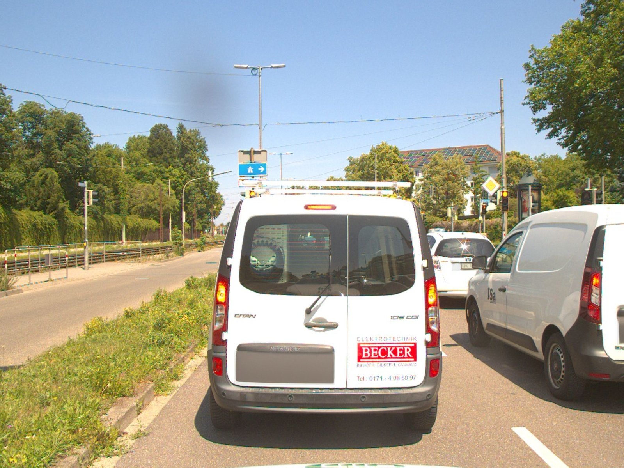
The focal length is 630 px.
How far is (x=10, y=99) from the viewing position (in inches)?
1745

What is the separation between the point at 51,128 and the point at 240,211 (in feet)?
226

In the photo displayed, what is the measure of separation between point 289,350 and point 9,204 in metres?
55.5

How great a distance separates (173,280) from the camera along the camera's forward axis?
20653mm

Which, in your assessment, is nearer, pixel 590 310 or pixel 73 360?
pixel 590 310

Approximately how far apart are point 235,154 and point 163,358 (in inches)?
792

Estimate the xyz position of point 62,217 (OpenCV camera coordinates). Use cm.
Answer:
(-2231, -141, 5657)

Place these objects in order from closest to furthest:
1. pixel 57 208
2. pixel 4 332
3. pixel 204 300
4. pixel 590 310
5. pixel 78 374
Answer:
1. pixel 590 310
2. pixel 78 374
3. pixel 4 332
4. pixel 204 300
5. pixel 57 208

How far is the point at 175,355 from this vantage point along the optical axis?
22.8 feet

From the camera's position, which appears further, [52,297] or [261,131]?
[261,131]

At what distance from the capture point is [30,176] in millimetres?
64412

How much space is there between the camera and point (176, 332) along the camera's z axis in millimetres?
7932

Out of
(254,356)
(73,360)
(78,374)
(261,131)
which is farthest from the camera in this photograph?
(261,131)

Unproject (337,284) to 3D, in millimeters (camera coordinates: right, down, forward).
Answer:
(177, 334, 4382)

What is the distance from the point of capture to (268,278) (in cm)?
467

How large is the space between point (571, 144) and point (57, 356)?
45933 millimetres

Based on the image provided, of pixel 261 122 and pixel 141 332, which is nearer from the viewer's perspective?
pixel 141 332

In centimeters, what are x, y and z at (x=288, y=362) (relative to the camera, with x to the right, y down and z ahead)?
(-16, 82, 422)

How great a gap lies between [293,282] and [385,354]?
1057 mm

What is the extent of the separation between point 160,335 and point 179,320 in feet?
4.21

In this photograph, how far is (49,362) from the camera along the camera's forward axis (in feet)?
21.8

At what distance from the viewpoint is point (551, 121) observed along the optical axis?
41.8 m

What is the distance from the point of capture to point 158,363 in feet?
21.1
